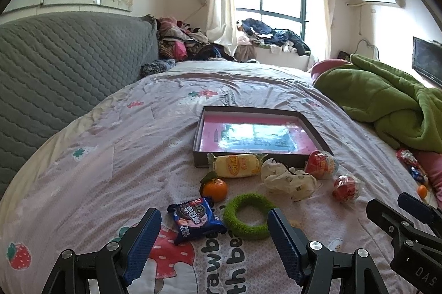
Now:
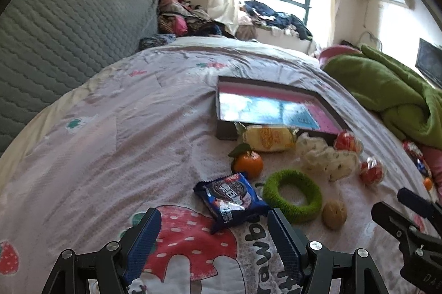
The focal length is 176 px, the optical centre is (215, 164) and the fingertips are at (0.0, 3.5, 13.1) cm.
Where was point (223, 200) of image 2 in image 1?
[185, 219]
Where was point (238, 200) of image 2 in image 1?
[196, 220]
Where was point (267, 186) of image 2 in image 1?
[226, 208]
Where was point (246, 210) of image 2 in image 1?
[202, 228]
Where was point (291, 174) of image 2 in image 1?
[251, 197]
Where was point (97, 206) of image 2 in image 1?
[95, 221]
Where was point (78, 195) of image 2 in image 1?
[81, 212]
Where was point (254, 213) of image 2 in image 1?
[210, 230]
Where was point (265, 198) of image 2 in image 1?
[223, 218]
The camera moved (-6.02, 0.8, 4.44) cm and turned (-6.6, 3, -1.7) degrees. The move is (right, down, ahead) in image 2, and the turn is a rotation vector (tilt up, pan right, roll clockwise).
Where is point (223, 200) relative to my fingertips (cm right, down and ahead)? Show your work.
Same point in image 1: (185, 219)
Lens distortion: small
With the camera's turn undone = (185, 219) rotated by (6.6, -3, 1.7) degrees = (175, 197)
Shift in x = 175 − 223 = -48 px
Pixels from centre = 175 − 215 = -40 px
Depth = (focal length × move right − pixels from centre × move ahead) ÷ shift = (176 × (-6.02) − (-40) × 4.44) ÷ (-48) = (-1059.52 − (-177.6)) ÷ (-48) = -881.92 ÷ (-48) = 18.4 cm
Right of the camera = (x − centre x) × depth ÷ focal length = (223 − 215) × 18.4 ÷ 176 = 0.8 cm
Down from the camera = (y − centre y) × depth ÷ focal length = (200 − 164) × 18.4 ÷ 176 = 3.8 cm
From the fingertips = (right, down, depth) − fingertips = (0.8, 3.8, 18.4) − (0.0, 3.5, 13.1) = (0.8, 0.3, 5.3) cm
Between the fingers? no
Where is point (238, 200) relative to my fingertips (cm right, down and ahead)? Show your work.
Same point in image 1: (196, 220)
Lens distortion: small
With the camera's turn undone = (196, 220) rotated by (6.6, -3, 1.7) degrees = (186, 198)
Shift in x = 186 − 238 = -52 px
Pixels from centre = 186 − 215 = -29 px
Depth = (focal length × move right − pixels from centre × move ahead) ÷ shift = (176 × (-6.02) − (-29) × 4.44) ÷ (-52) = (-1059.52 − (-128.76)) ÷ (-52) = -930.76 ÷ (-52) = 17.9 cm
Right of the camera ≈ 2.4 cm
Down from the camera ≈ 3.8 cm
From the fingertips = (right, down, depth) − fingertips = (2.4, 3.8, 17.9) − (0.0, 3.5, 13.1) = (2.4, 0.3, 4.8) cm
Between the fingers? no
